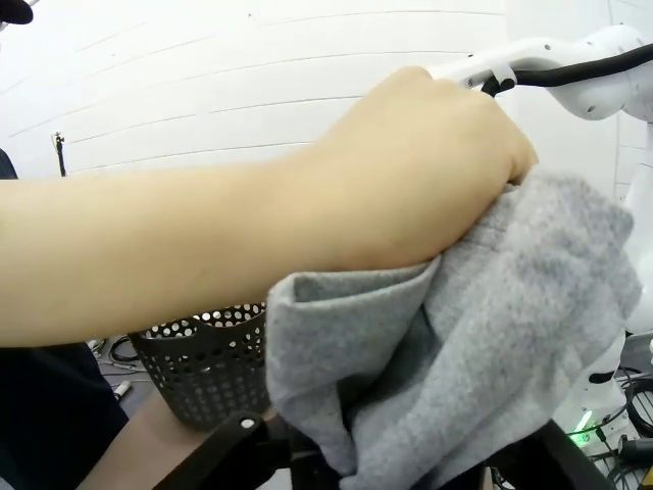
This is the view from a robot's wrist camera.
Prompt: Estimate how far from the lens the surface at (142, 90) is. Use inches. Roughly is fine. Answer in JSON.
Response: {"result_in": 66}

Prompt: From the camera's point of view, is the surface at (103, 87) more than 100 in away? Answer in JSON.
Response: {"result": false}

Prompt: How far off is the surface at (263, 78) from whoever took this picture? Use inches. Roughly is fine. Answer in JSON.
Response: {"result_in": 62}

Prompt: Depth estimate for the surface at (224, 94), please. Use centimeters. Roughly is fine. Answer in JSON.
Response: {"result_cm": 161}

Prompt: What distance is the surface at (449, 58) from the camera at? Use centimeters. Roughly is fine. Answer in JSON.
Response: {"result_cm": 142}

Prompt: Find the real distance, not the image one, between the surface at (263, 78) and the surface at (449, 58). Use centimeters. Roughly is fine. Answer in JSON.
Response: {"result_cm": 85}

